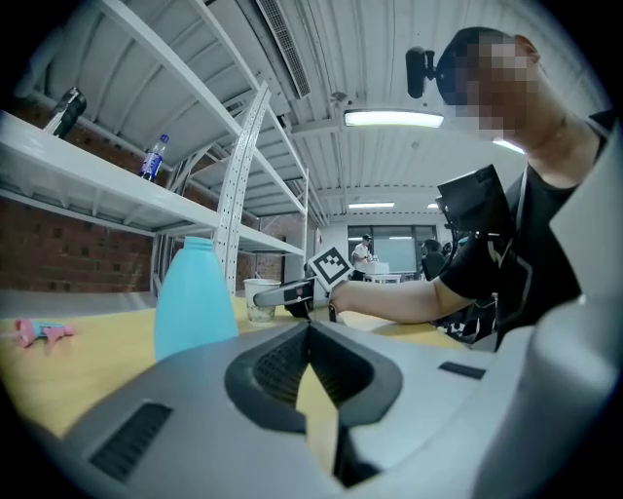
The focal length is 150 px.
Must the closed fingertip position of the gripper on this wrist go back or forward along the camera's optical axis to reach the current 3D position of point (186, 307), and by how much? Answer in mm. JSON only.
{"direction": "back", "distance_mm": 23}

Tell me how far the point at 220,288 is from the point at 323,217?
4.559 meters

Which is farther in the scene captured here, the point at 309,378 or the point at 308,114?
the point at 308,114

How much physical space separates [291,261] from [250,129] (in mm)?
1937

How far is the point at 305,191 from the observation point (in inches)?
59.74

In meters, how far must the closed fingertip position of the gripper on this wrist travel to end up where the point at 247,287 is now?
0.199

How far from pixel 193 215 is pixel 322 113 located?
7.147 ft

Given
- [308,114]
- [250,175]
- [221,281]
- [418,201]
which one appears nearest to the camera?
[221,281]

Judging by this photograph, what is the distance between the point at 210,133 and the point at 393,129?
7.871 feet

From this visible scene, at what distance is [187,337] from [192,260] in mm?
61

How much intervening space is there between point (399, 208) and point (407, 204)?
1.083ft

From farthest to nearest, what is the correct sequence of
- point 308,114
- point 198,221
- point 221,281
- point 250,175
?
point 308,114 → point 250,175 → point 198,221 → point 221,281

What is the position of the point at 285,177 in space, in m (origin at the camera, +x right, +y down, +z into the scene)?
(-0.277, -0.801, 1.531)

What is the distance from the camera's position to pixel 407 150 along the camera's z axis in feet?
6.564

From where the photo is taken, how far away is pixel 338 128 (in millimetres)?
1607

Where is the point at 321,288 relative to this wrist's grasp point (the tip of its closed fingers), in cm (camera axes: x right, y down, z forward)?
(1.2, 1.6, 14.1)

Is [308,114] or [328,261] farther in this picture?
[308,114]

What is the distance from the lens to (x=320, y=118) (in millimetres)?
1643

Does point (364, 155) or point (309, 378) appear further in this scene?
point (364, 155)

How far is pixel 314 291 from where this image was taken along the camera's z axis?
247mm

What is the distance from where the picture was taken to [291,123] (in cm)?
171.7

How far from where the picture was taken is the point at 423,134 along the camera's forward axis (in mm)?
1574

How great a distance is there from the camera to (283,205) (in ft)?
4.265

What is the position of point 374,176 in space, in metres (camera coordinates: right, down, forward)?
(1.407, -1.604, 2.897)

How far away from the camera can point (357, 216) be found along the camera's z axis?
471.1cm

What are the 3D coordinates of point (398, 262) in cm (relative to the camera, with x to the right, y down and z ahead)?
(286.2, 42.9, 434.2)

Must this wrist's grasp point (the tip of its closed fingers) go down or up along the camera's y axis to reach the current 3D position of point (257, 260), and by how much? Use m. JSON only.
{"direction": "down", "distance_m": 0.087}
